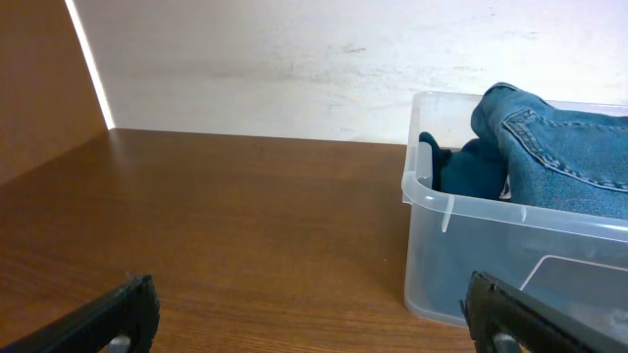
How close are the fingertips to the container at pixel [554, 251], distance-wise, in millimeters? -> About 188 mm straight-line.
How far ahead of the fingertips is the jeans at pixel [563, 146], measured along the gripper's pointing direction, in millimeters? -> Estimated 187 mm.
How far should the hand move laterally to line up with the jeans at pixel [563, 146], in millimeters? -> My estimate is 215 mm right.
